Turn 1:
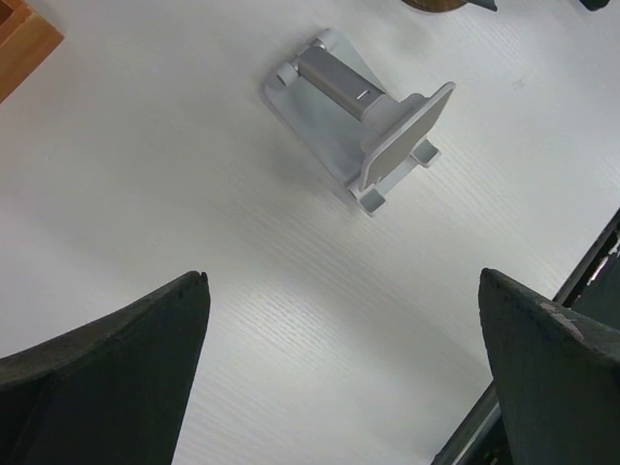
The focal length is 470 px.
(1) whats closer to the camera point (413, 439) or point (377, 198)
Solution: Point (377, 198).
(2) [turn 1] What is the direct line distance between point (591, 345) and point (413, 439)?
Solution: Approx. 31.9 cm.
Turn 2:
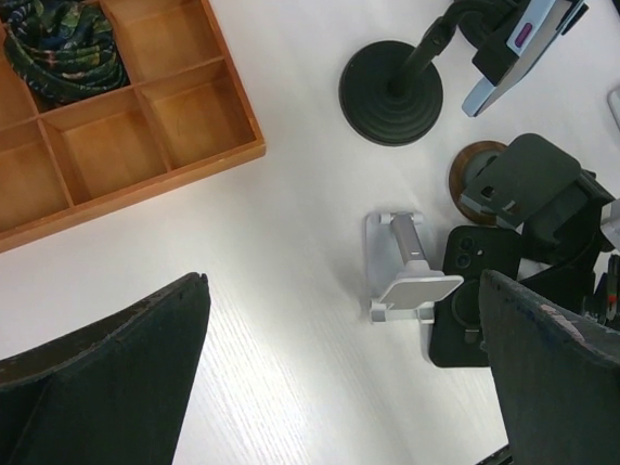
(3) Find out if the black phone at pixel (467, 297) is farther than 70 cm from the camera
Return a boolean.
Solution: False
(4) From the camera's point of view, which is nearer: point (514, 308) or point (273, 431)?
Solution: Point (514, 308).
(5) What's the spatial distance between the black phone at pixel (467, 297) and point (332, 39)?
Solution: Approx. 30.1 cm.
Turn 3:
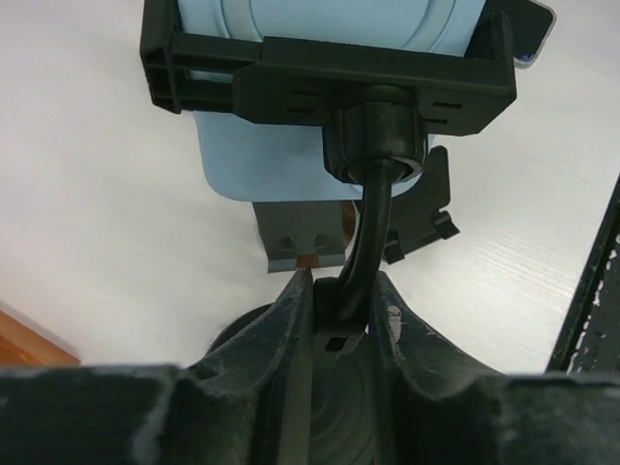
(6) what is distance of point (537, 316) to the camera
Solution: Approx. 42.2 cm.
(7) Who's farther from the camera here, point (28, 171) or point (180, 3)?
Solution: Point (28, 171).
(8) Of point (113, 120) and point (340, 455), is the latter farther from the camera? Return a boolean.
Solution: False
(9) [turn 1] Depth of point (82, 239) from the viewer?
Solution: Approx. 29.9 cm.
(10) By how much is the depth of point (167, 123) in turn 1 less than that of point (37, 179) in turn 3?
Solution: 18.8 cm.
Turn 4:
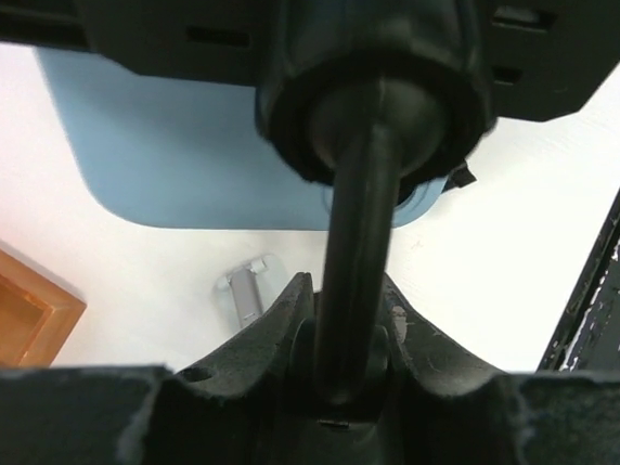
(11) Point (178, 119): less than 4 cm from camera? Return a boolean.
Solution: False
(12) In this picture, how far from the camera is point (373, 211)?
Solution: Approx. 6.1 cm.
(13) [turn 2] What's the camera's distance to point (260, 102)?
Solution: Approx. 48.0 cm.
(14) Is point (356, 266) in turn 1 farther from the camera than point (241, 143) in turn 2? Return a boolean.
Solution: False
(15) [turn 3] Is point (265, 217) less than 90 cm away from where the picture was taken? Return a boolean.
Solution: True
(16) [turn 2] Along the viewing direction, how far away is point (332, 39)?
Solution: Approx. 49.1 cm.
